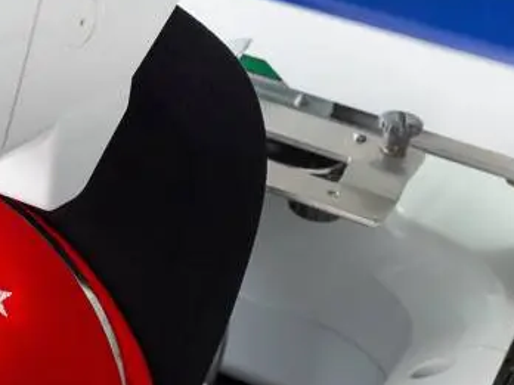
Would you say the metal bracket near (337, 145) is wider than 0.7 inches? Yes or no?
yes
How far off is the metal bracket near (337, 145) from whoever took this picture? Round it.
30 inches.
